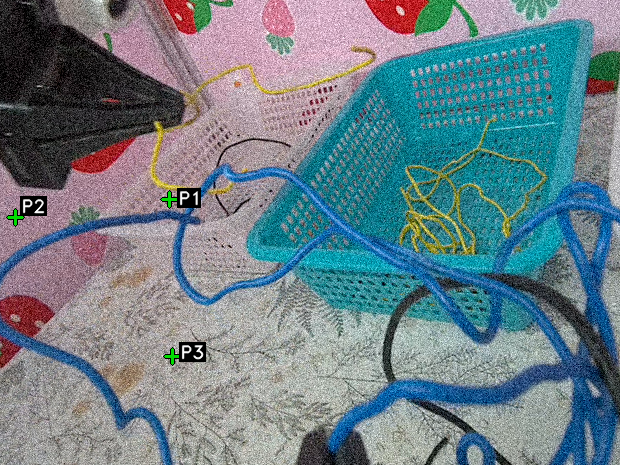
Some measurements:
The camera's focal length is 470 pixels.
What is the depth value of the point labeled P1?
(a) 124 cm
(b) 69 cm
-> b
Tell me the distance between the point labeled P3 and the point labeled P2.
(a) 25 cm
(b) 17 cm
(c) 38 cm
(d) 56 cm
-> c
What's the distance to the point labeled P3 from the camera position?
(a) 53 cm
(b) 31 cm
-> a
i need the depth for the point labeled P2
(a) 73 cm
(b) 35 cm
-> a
